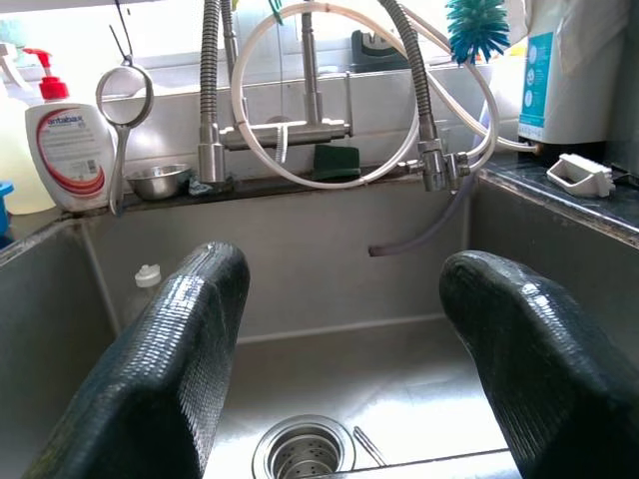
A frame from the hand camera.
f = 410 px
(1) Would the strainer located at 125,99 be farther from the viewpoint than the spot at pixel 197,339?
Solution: yes
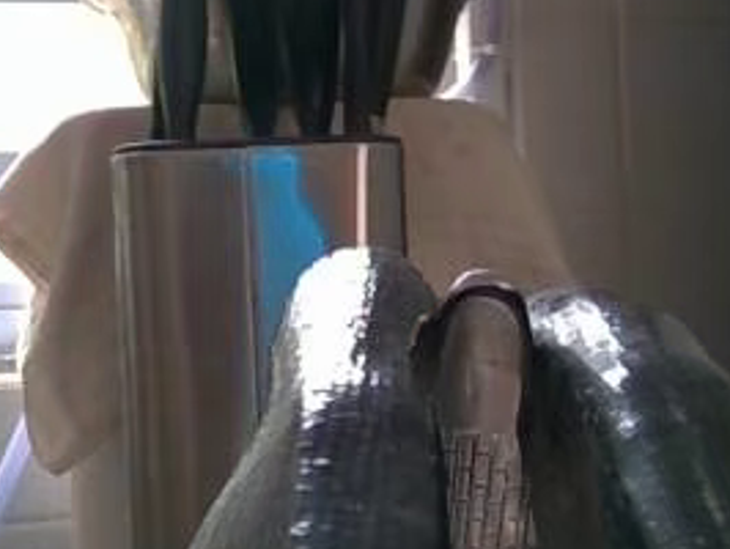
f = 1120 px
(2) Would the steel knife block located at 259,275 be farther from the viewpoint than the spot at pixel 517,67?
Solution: no
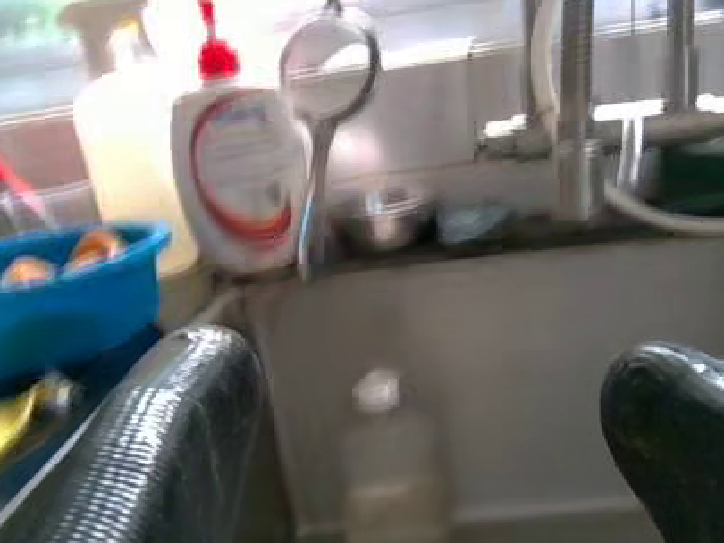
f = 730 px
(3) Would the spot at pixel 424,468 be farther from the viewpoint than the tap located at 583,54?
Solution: yes
